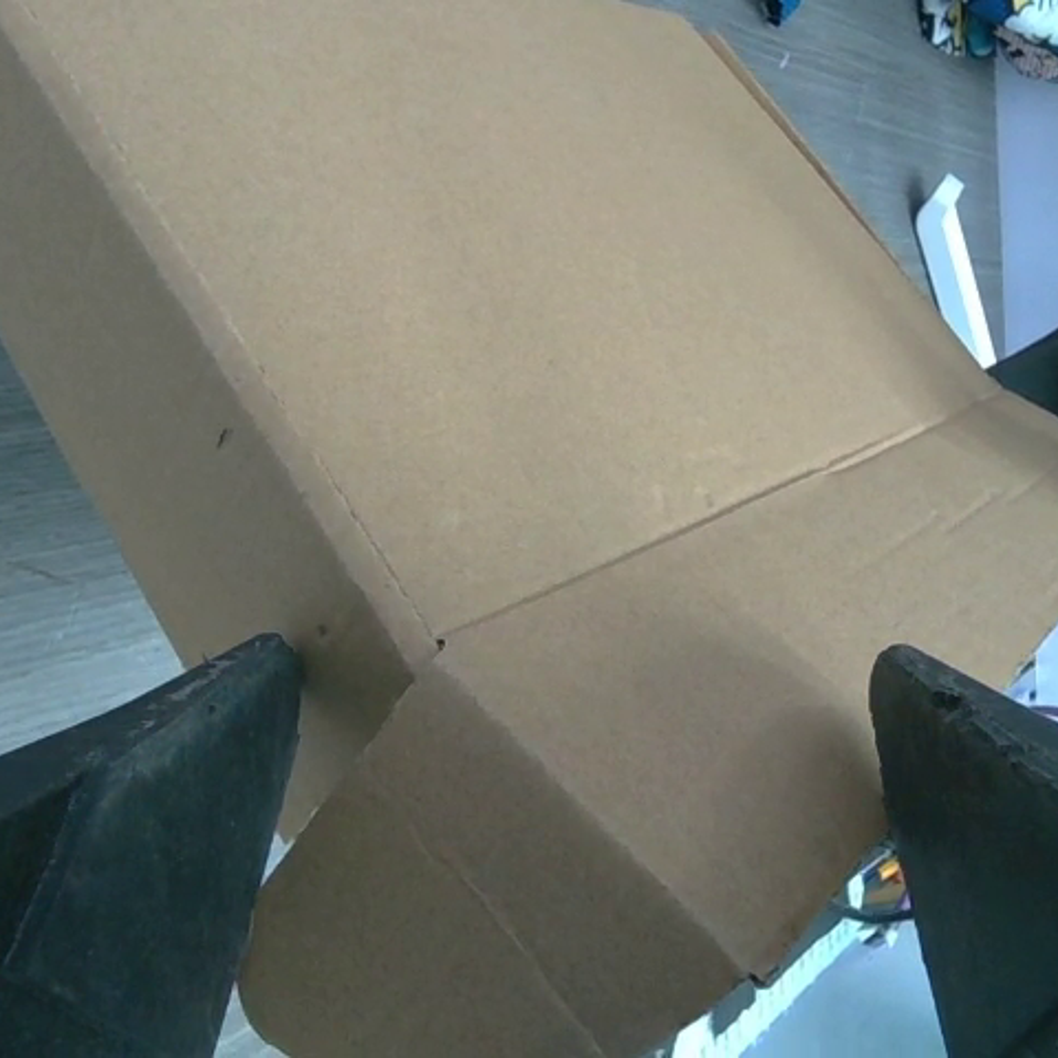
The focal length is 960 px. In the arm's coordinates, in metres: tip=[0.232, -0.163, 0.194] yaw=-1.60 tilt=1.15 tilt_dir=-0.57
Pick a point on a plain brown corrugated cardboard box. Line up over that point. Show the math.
Plain brown corrugated cardboard box: at (503, 380)
Spot straight below the gripper: (581, 649)
Error right in the image ~ 0.007 m (as if seen from straight overhead; perspective puts the point's pixel left of the landing spot)
Error up in the image ~ 0.046 m
Image right, in the arm's axes = (cos(yaw), sin(yaw)) = (cos(-1.60), sin(-1.60)) = (-0.029, -1.000)
Image up, in the arm's axes = (-sin(yaw), cos(yaw)) = (1.000, -0.029)
Move = error right * image right + error up * image up = 0.007 * (-0.029, -1.000) + 0.046 * (1.000, -0.029) = (0.046, -0.008) m
Target = tip + move = (0.232, -0.163) + (0.046, -0.008) = (0.278, -0.171) m
Length of the move = sqrt(0.046**2 + (-0.008)**2) = 0.047 m
Lined up before moving (within 0.02 m)? 0.047 >= 0.02, so no
